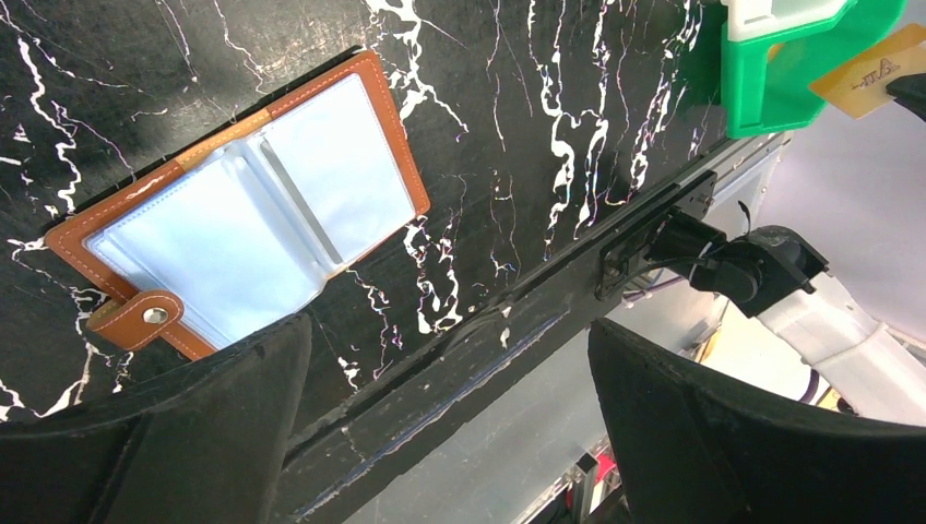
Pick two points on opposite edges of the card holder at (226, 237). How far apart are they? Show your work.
Actual size ≈ 16.6 cm
Edges: (99, 309), (404, 139)
Size in pixels = √((404 - 99)² + (309 - 139)²) = 349 px
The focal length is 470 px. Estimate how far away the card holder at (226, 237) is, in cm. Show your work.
Distance = focal length · actual size / size in pixels = 470 · 16.6 / 349 = 22.4 cm
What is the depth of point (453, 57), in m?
0.258
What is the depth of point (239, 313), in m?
0.242
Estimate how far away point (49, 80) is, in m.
0.162
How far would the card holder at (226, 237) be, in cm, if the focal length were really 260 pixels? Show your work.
Distance = focal length · actual size / size in pixels = 260 · 16.6 / 349 = 12.4 cm
